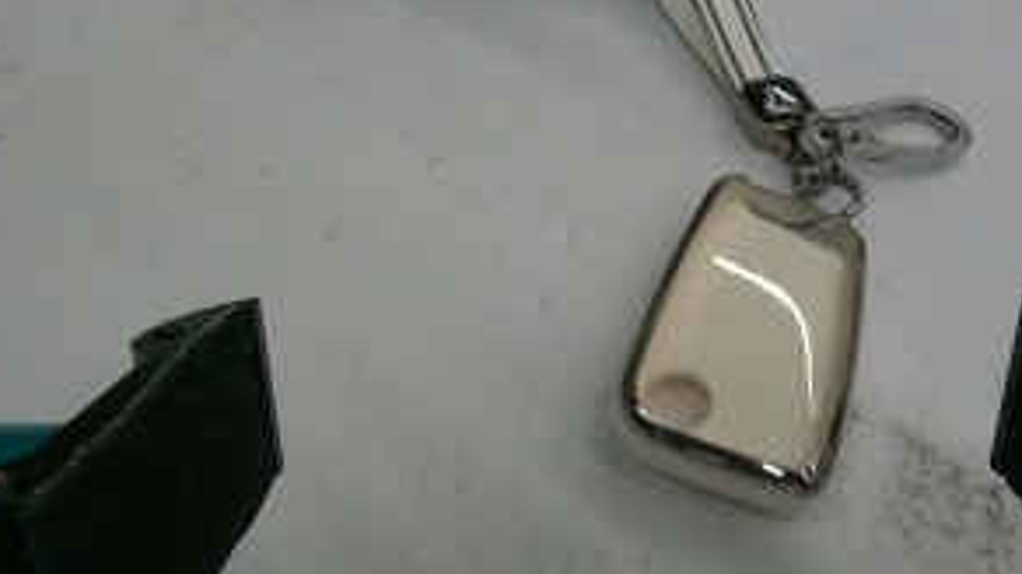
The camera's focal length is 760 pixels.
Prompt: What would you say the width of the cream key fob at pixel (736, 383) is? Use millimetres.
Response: 39 mm

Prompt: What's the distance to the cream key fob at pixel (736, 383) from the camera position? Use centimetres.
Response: 14.3 cm

